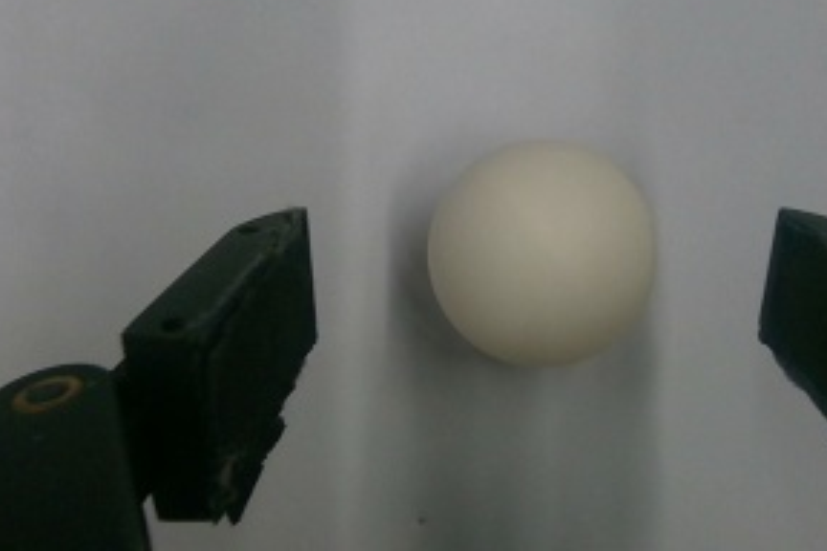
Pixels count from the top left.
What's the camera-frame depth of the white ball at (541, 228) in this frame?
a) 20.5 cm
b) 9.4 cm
b
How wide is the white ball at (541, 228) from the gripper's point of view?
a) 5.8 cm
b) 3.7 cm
b
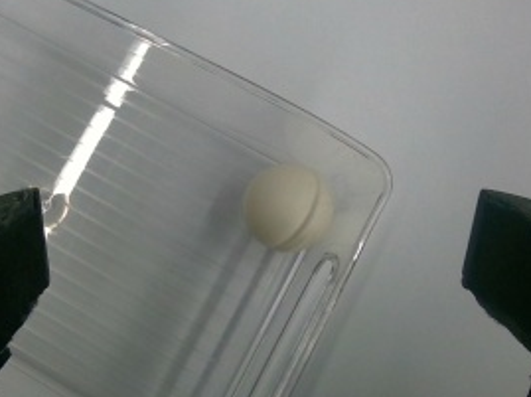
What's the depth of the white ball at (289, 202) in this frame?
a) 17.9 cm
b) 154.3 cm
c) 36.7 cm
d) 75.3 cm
a
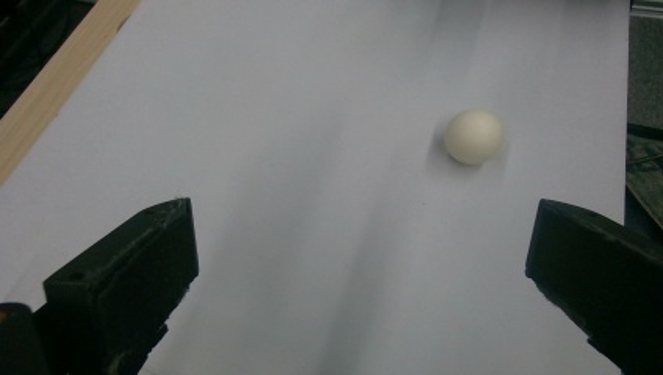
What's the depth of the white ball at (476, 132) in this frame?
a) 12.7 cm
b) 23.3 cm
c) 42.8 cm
b
